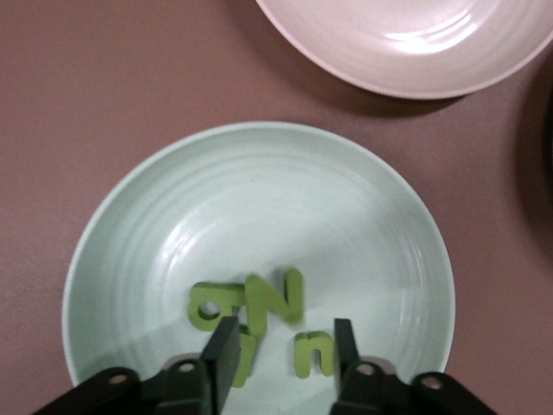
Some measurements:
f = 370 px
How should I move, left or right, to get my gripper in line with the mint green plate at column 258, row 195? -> Left
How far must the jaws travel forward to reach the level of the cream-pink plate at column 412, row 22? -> 59 millimetres
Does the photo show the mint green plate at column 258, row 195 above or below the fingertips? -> Above
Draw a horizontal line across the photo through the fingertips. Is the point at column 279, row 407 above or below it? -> Below
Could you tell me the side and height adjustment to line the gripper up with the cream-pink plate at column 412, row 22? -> 69 millimetres to the right and 163 millimetres up
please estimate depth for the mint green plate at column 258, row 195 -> 205 millimetres
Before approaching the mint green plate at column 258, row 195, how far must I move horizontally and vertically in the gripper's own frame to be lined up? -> 18 millimetres to the left and 66 millimetres up
